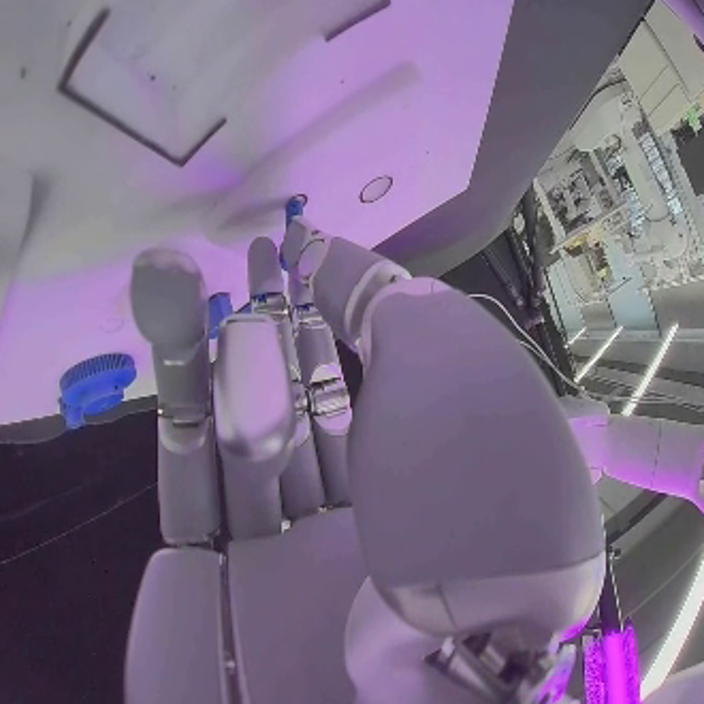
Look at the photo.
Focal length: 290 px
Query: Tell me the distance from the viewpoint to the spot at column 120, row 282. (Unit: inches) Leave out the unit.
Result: 5
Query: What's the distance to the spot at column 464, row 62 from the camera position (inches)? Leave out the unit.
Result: 4
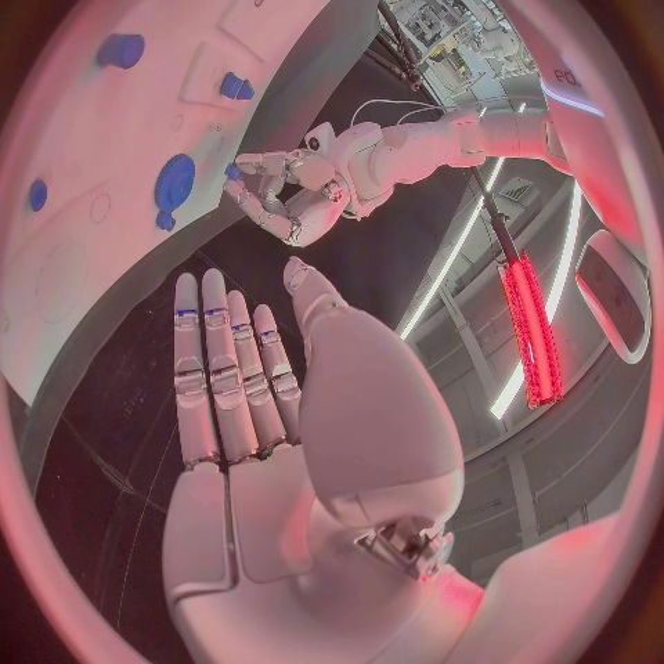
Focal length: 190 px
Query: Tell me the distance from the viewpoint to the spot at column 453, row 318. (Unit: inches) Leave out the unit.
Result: 77
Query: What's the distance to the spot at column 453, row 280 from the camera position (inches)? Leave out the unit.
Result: 96
